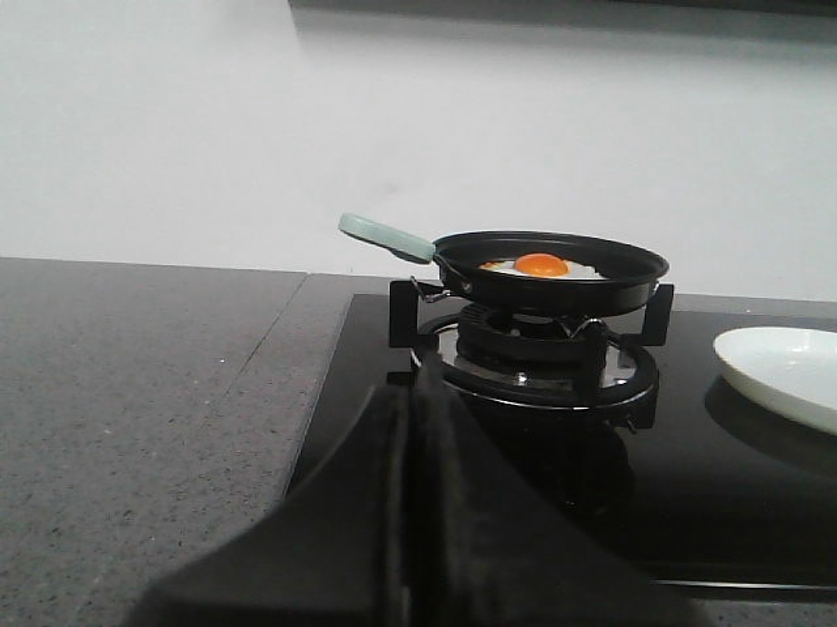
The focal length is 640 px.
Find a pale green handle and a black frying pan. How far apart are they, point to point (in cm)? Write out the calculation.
Pale green handle: at (408, 247), depth ≈ 38.8 cm
Black frying pan: at (606, 297), depth ≈ 38.3 cm
Difference in the image plane ≈ 12.2 cm
Depth difference = 38.8 - 38.3 = 0.5 cm
Distance = √(difference in the image plane² + depth difference²) = √(12.2² + 0.5²) = 12.2 cm
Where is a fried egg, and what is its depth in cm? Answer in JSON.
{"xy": [539, 264], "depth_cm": 46.6}
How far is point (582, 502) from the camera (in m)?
0.309
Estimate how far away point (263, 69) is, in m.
0.680
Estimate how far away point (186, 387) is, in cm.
41.9
